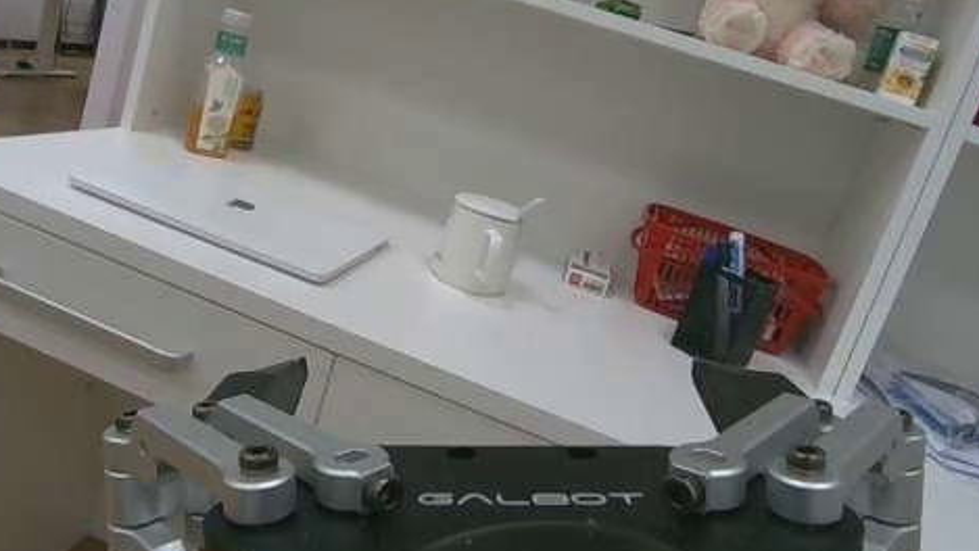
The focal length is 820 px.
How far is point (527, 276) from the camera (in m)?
1.035
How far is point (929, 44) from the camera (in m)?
0.902
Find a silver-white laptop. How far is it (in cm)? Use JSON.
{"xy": [234, 220], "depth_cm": 86.3}
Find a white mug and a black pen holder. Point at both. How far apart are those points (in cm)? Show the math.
White mug: pixel (476, 245), depth ≈ 89.6 cm
Black pen holder: pixel (725, 307), depth ≈ 90.5 cm
Gap in the image plane ≈ 28.4 cm
Depth gap = 90.5 − 89.6 = 0.9 cm
Distance = √(gap in the image plane² + depth gap²) = √(28.4² + 0.9²) = 28.4 cm
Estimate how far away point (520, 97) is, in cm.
121.9
